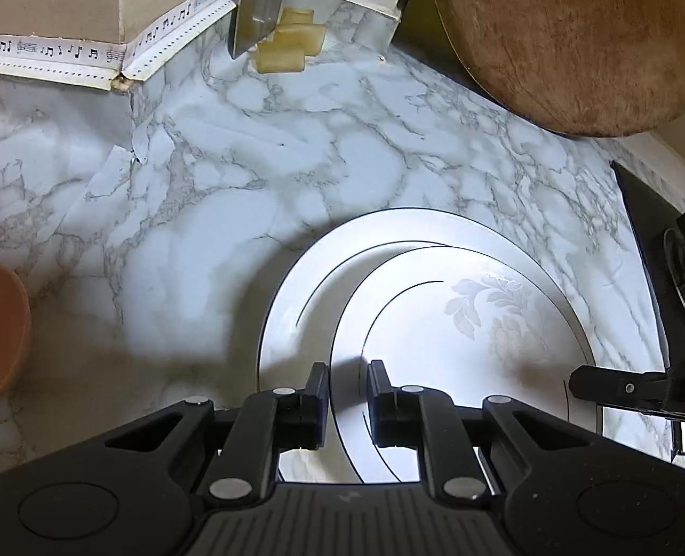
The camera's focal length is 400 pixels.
Estimate the camera's range to pixel [589, 188].
Answer: 39.3 cm.
How far apart are pixel [589, 188] and pixel [202, 166] in real space, point to point?
Answer: 40.8 cm.
I want to know how far pixel [202, 166] is from the camera.
Answer: 24.4 cm.
Give me the range from the camera to pixel [406, 54].
Answer: 41.1 cm.
Range to pixel [568, 63]?
Answer: 33.8 cm.
